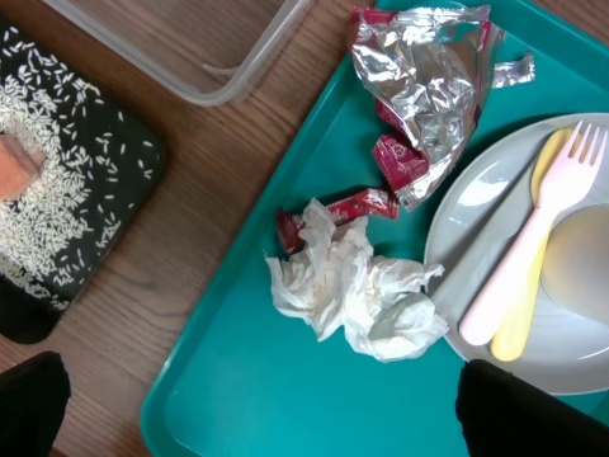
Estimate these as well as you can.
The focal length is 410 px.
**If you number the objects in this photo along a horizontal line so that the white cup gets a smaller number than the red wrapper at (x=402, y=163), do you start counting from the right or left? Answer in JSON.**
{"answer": "right"}

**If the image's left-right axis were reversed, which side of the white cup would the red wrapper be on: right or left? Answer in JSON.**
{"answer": "right"}

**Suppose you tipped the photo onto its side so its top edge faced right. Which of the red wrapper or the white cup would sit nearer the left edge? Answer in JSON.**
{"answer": "the white cup"}

